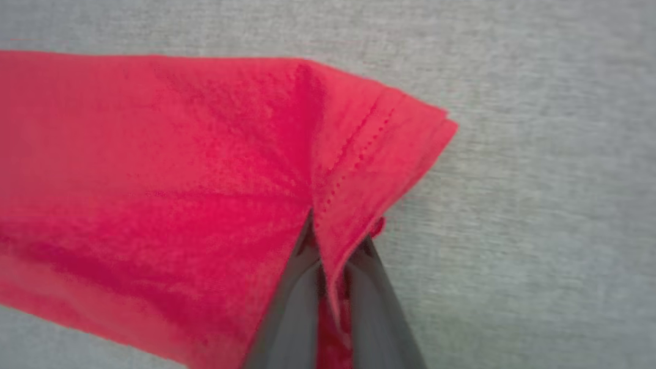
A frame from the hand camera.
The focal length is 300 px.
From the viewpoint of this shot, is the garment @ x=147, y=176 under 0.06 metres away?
nope
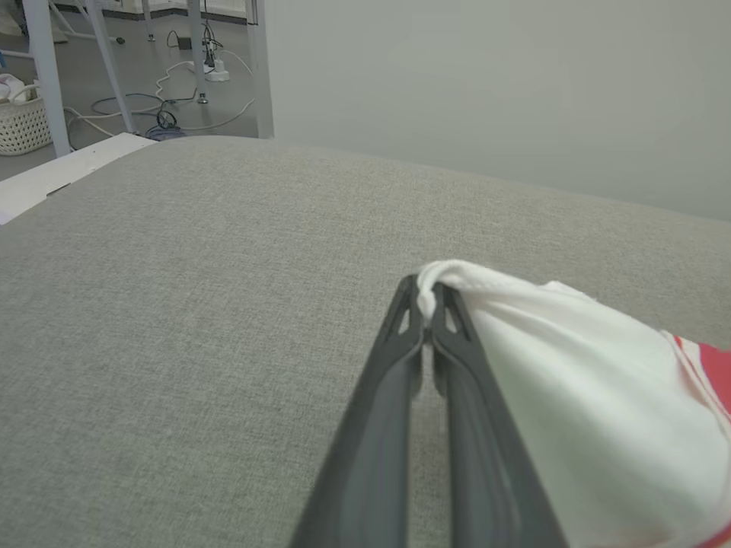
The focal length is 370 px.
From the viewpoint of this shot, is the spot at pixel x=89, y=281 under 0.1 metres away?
nope
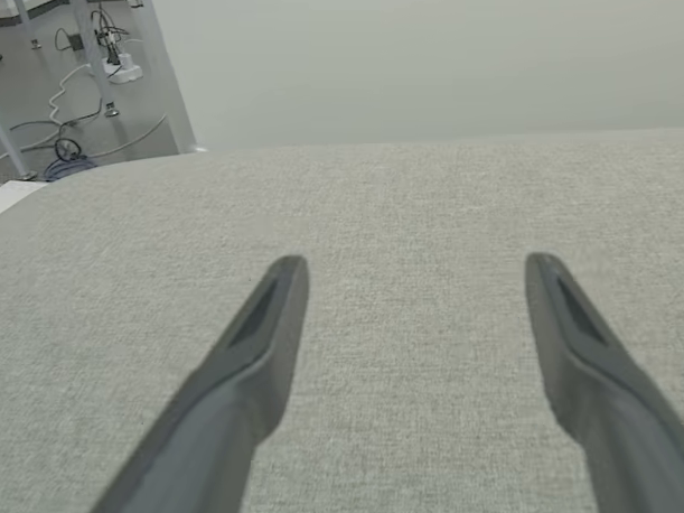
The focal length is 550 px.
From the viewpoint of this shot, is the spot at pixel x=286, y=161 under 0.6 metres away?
yep
